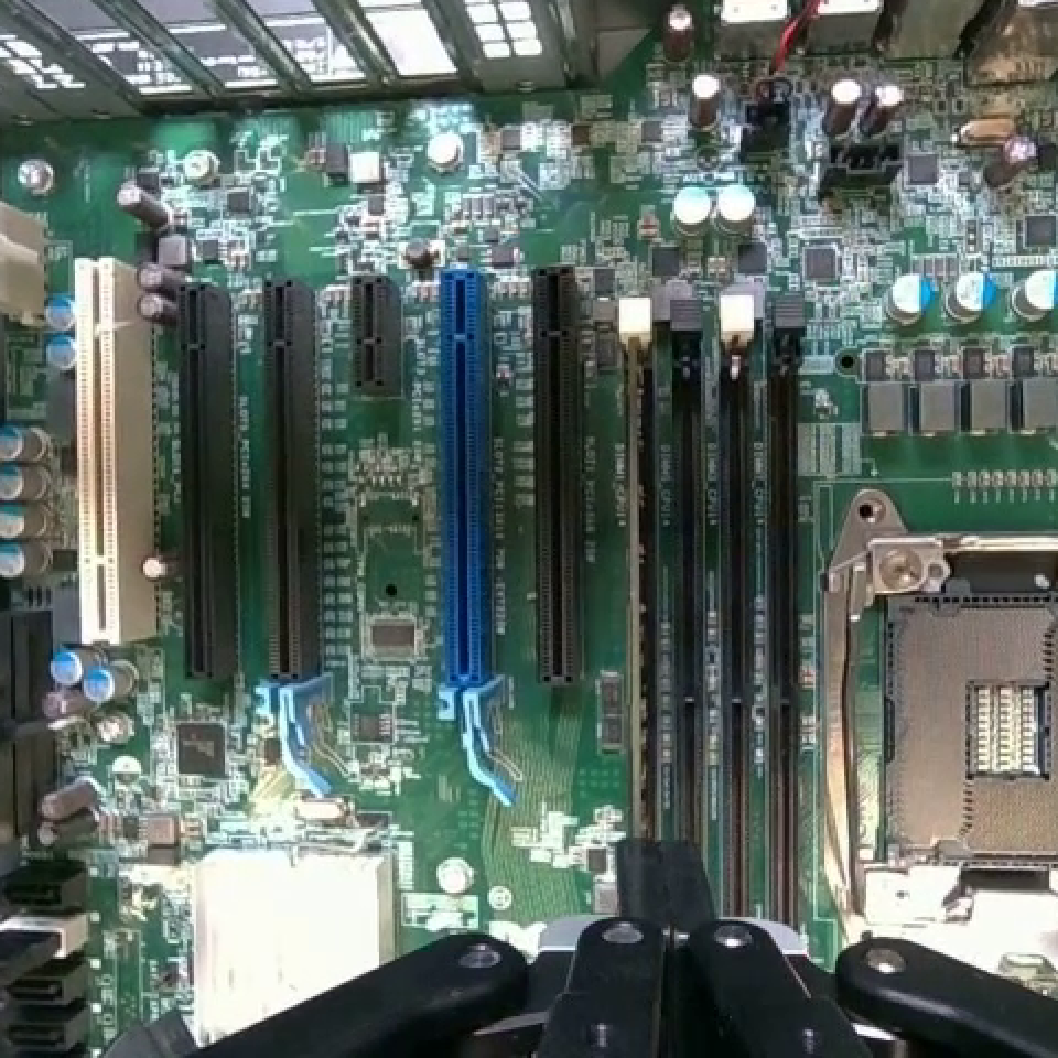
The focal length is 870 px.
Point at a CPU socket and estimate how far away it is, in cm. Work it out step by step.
Location: (999, 730)
Endpoints: (1006, 534), (1012, 962)
Size in pixels = √((1012 - 1006)² + (962 - 534)²) = 428 px
True size ≈ 8.8 cm
Distance from the camera = focal length × true size / size in pixels = 870 × 8.8 / 428 = 17.9 cm
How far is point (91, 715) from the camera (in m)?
0.21
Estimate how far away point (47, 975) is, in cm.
20.1
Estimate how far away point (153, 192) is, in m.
0.20
